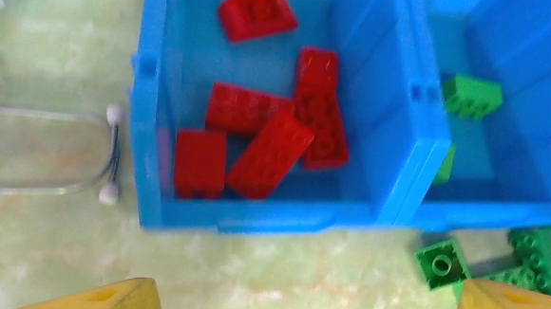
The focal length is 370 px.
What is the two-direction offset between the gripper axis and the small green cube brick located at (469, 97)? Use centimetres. Aligning the claw with the small green cube brick located at (469, 97) in the gripper's frame takes 14.0cm to the right and 4.0cm down.
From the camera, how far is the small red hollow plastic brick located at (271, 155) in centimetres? The small red hollow plastic brick located at (271, 155) appears at a camera distance of 25.5cm.
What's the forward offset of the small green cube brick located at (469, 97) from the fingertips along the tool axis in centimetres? Depth-wise, along the approach, the small green cube brick located at (469, 97) lies in front of the fingers by 24.5cm.
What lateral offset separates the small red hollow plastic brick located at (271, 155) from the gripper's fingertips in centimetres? I need to move sideways to line up with the small red hollow plastic brick located at (271, 155), and the move is 2.6cm to the left.
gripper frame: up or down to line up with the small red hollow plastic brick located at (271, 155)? In the gripper's frame, pointing straight at the small red hollow plastic brick located at (271, 155) requires the gripper to move down.
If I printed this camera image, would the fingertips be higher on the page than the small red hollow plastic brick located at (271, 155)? No.
